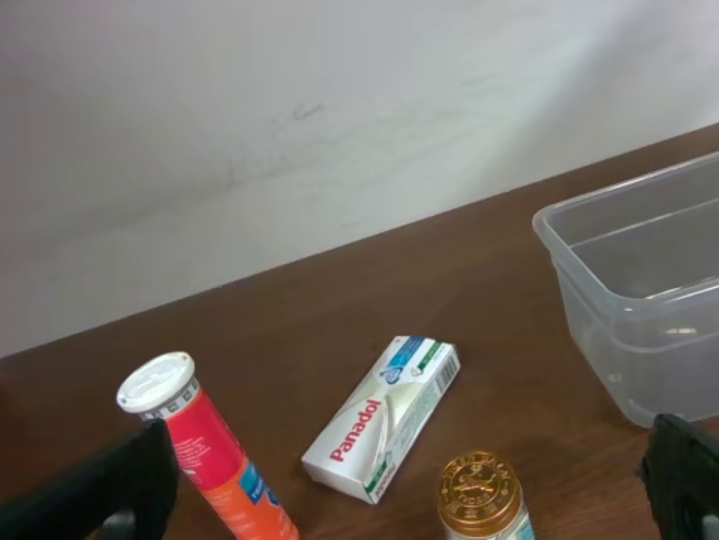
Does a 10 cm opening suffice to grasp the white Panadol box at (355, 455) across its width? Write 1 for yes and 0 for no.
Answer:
1
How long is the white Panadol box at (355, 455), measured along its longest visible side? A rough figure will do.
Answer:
12 cm.
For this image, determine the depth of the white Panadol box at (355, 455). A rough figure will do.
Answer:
29 cm.
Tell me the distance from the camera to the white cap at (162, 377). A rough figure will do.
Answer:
20 cm.
